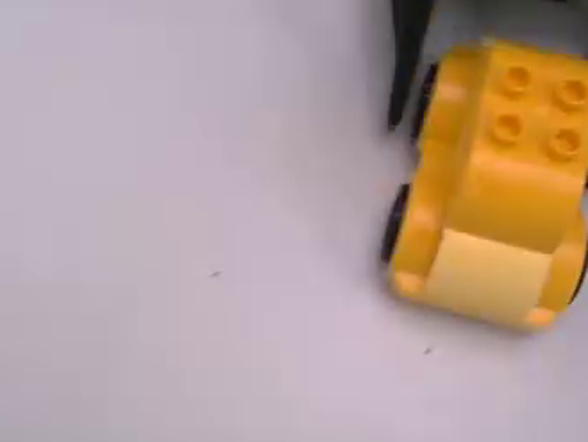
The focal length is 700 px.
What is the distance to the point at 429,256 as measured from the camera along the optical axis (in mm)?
217

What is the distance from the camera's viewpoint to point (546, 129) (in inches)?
8.06

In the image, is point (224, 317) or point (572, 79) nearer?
point (572, 79)

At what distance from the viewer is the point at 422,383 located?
0.228 meters

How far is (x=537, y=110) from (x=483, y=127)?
1.6 cm

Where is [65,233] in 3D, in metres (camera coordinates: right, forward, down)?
(-0.081, 0.244, 0.004)

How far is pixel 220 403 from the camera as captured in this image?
22.5 cm

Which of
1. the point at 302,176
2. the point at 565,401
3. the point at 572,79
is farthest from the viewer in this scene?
the point at 302,176

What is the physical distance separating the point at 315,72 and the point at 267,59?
19 mm

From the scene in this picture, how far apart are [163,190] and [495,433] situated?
0.457 ft

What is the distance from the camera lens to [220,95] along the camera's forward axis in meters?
0.266

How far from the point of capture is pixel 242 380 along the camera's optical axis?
227mm

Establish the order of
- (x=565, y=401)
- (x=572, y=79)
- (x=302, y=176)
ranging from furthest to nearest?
1. (x=302, y=176)
2. (x=565, y=401)
3. (x=572, y=79)

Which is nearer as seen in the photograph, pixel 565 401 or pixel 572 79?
pixel 572 79

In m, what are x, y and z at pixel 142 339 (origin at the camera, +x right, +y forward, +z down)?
(-0.051, 0.231, 0.040)

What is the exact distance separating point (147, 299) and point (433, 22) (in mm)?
155

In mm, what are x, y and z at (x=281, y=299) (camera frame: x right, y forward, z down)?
(-4, 237, 27)

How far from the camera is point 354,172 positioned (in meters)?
0.255

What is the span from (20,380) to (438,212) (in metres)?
0.146

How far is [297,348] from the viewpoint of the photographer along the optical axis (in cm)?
23.2

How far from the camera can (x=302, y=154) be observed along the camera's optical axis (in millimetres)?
257

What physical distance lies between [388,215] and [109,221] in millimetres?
98
